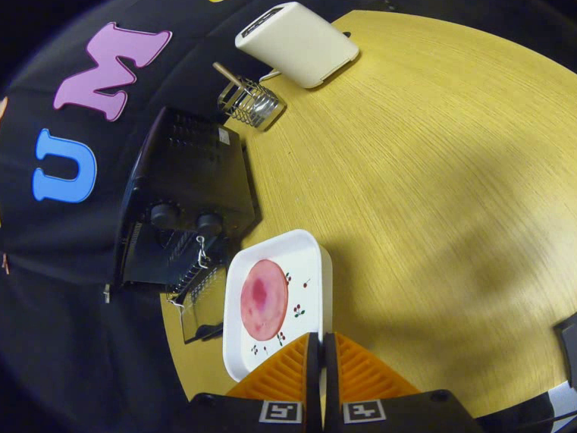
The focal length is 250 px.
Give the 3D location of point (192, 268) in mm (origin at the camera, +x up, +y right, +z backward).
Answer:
(-107, -184, -438)

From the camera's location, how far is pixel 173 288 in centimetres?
50.3

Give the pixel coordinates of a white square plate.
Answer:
(312, 263)

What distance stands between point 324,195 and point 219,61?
2.066 feet

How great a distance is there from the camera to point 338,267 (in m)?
0.255

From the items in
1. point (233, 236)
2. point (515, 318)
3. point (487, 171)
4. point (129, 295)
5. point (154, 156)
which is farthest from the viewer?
point (129, 295)

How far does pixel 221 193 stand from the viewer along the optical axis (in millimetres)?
342

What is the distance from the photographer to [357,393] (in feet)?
0.237

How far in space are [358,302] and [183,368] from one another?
28.07 inches

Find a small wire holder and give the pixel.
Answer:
(251, 101)

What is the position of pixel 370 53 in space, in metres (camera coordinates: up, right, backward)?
(0.307, 0.115, -0.301)

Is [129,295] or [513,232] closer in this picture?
[513,232]

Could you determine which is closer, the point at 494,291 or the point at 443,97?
the point at 494,291

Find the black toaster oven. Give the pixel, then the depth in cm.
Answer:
(190, 180), 31.7 cm

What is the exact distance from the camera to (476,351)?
0.418 ft

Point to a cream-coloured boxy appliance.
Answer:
(298, 43)

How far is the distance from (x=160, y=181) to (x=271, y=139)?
0.721 feet

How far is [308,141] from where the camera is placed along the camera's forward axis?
346 millimetres

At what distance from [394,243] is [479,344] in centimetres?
13.4

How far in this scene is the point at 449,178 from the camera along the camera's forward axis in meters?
0.187

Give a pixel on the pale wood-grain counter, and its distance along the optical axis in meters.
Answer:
[478, 180], 0.166 meters

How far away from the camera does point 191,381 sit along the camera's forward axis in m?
0.543
